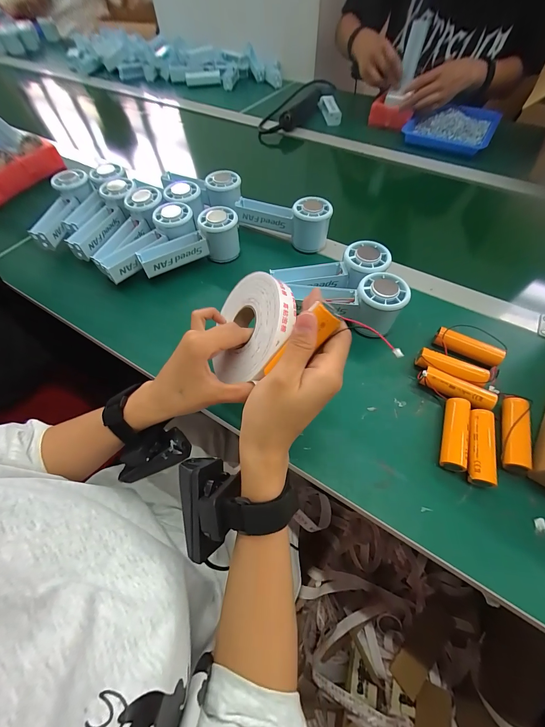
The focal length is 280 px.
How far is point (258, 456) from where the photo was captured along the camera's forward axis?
7.74 inches

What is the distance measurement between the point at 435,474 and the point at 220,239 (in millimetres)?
393

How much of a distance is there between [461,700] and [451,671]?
4.0cm

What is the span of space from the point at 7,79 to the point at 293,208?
55.86 inches

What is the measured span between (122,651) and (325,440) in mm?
211

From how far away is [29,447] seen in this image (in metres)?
0.287

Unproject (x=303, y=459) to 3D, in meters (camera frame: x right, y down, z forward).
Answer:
(0.031, 0.097, 0.284)

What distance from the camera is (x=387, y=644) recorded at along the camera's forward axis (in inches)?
22.92

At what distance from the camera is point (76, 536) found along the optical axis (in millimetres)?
198

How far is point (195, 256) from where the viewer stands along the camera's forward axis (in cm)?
41.9

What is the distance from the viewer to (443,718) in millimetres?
522

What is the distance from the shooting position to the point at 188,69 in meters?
0.825

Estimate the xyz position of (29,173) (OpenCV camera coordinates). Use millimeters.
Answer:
(-469, -367, 543)

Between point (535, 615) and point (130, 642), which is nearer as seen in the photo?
point (130, 642)

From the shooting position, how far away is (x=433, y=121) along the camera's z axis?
64.1 cm

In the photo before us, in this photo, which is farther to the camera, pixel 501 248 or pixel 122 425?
pixel 501 248

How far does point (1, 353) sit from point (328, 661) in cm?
92.0

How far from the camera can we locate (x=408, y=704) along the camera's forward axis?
542 millimetres

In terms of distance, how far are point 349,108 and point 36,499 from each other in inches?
39.45

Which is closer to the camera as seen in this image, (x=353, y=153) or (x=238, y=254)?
(x=238, y=254)

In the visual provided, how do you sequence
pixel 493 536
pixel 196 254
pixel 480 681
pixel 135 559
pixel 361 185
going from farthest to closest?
pixel 361 185 > pixel 480 681 > pixel 196 254 > pixel 493 536 > pixel 135 559

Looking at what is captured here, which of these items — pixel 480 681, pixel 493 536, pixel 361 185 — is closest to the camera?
pixel 493 536

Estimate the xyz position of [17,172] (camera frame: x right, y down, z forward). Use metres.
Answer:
(-0.481, -0.360, 0.532)
